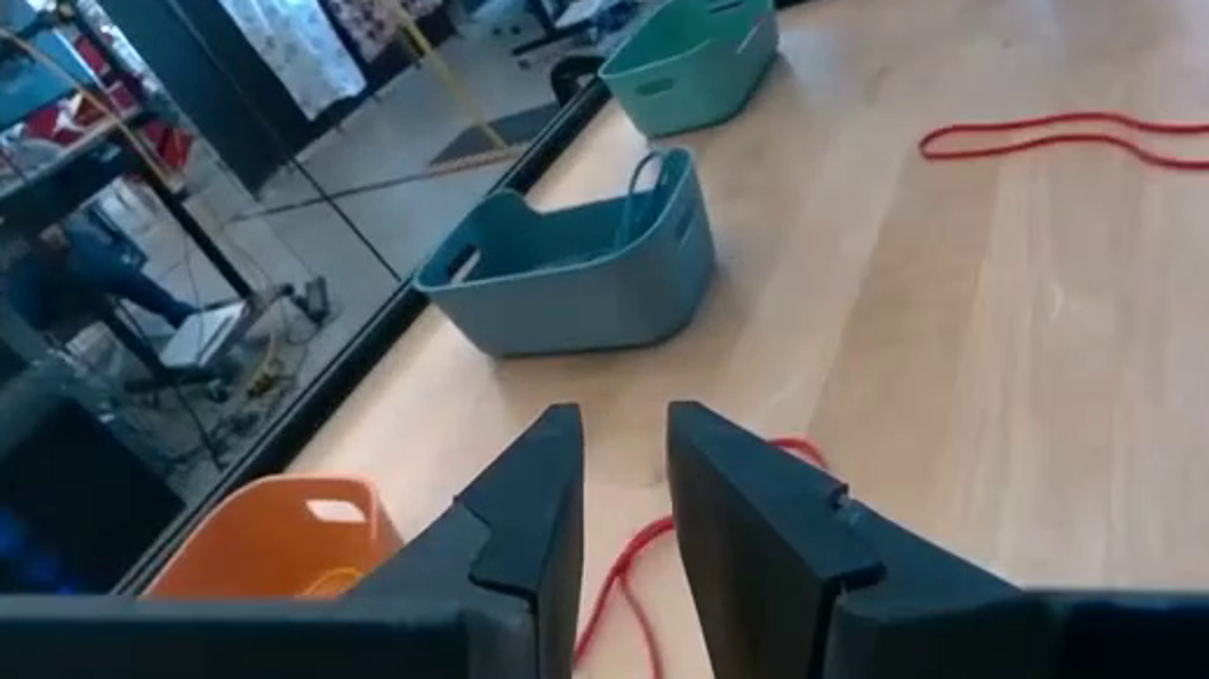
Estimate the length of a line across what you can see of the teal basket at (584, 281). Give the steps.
Actual span ≈ 14.9 cm
Edges: (432, 302), (711, 235)
Span in pixels = sqrt((711 - 432)^2 + (302 - 235)^2) = 287 px
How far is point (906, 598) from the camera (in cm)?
5.6
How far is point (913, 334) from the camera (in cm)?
29.7
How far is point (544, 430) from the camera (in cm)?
9.3
